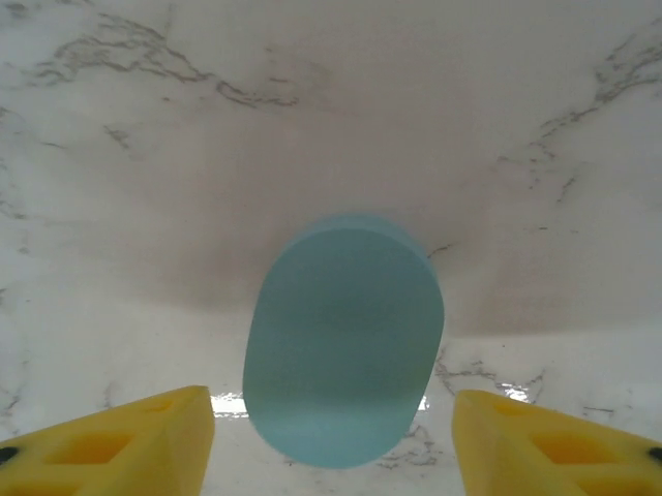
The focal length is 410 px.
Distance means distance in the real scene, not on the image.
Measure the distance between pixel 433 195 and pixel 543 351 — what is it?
0.052 metres

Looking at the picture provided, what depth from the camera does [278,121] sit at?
0.325 feet

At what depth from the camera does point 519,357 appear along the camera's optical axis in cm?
11.0

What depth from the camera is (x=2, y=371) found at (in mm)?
126

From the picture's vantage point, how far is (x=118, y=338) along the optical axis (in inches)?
4.69

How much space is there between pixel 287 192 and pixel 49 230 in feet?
0.223

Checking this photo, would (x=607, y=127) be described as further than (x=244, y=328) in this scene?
No

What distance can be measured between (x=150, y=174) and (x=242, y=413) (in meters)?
0.074

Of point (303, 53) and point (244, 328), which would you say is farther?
point (244, 328)

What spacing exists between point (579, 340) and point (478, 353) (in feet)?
0.087

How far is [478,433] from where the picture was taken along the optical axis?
0.257 ft

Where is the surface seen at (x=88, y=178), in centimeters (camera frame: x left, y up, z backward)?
(6.4, 1.9, -10.7)

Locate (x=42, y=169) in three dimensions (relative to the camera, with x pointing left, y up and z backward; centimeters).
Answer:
(7.7, 2.2, -10.7)

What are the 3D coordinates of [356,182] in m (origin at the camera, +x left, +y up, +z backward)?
(-0.006, 0.017, -0.102)

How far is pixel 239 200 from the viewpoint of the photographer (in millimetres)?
105

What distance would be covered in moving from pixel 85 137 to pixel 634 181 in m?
0.136

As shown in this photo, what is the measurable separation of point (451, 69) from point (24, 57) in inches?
4.09

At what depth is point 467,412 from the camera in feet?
0.276

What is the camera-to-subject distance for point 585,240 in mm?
101

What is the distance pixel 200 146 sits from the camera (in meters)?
0.102
